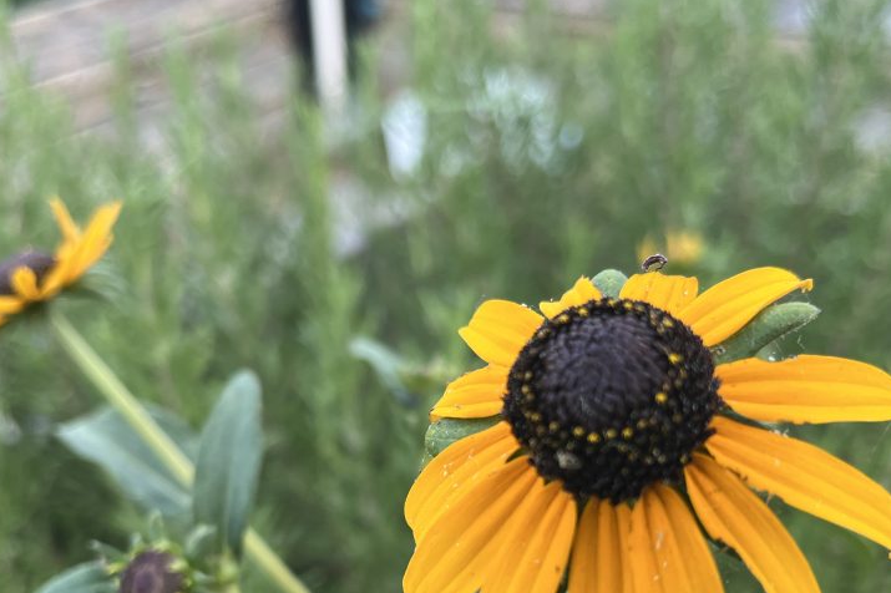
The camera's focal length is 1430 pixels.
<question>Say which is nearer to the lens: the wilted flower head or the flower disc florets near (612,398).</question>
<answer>flower disc florets</answer>
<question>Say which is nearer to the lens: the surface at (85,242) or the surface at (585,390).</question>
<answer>surface at (585,390)</answer>
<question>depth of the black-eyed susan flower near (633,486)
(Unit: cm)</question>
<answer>12.7</answer>
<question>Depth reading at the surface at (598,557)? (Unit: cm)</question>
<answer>12.8</answer>
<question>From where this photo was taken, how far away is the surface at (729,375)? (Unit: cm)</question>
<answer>13.1</answer>
